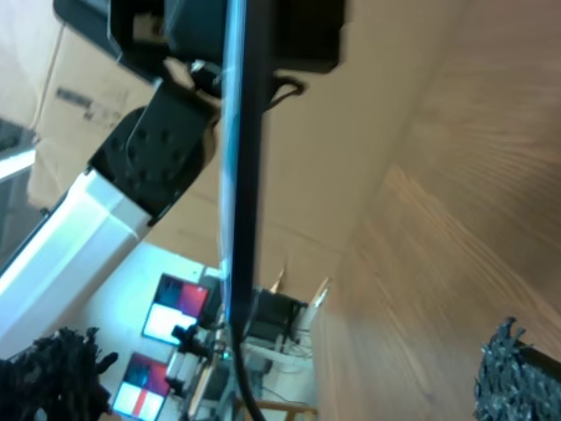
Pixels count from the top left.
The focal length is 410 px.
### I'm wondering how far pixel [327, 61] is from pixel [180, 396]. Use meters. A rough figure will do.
Roughly 3.53 meters in a straight line.

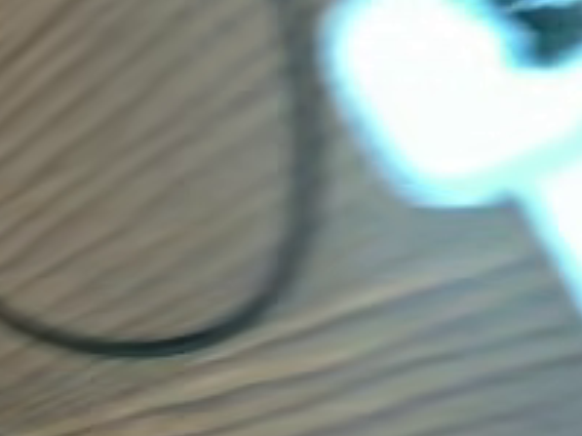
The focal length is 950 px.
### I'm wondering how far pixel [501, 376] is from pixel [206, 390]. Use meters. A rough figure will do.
Roughly 0.09 meters in a straight line.

